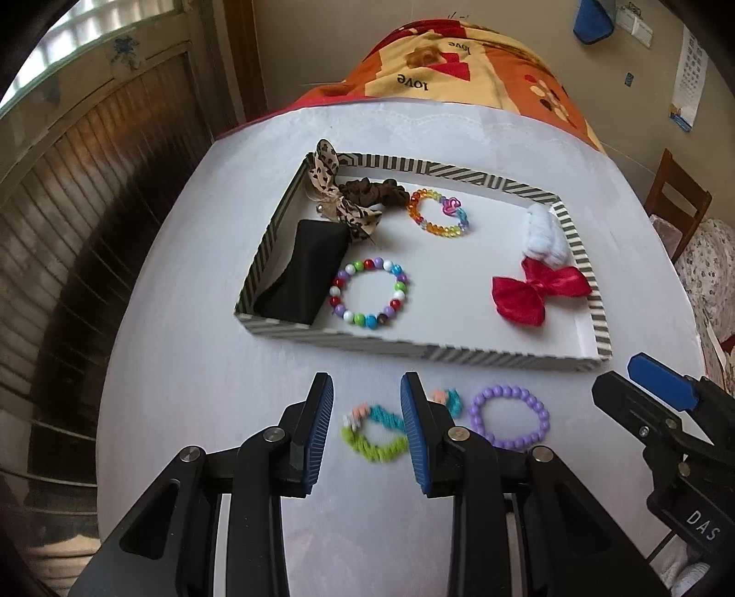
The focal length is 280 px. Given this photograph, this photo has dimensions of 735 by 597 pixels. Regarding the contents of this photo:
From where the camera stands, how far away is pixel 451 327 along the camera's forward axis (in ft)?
0.772

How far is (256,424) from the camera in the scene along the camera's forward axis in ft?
0.630

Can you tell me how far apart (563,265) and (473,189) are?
145mm

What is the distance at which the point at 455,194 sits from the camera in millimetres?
320

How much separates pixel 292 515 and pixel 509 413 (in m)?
0.186

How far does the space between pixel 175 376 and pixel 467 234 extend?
32.5 centimetres

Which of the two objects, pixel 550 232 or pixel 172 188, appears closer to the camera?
pixel 550 232

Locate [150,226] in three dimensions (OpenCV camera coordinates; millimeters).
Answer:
(-371, -139, 364)

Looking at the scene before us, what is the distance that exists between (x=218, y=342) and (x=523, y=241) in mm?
327

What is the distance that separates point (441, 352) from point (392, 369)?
42mm

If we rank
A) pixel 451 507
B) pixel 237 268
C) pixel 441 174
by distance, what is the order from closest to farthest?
pixel 451 507 → pixel 237 268 → pixel 441 174

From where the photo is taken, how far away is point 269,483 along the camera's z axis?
0.058m

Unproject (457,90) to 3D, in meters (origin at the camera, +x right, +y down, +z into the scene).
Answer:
(0.148, -0.358, 0.346)

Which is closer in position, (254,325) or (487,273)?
(254,325)

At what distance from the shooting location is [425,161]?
29.7 cm

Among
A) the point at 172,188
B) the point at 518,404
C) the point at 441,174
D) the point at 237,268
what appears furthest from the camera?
the point at 172,188

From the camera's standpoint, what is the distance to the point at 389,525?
0.159 metres

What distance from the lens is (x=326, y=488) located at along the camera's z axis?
0.172 meters

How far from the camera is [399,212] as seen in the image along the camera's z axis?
0.978 ft

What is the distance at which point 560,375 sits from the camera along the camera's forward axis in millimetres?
213

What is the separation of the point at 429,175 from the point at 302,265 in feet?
0.660

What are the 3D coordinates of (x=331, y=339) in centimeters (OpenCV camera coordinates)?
(-2.6, 2.3, 20.4)

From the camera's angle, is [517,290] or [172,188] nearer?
[517,290]
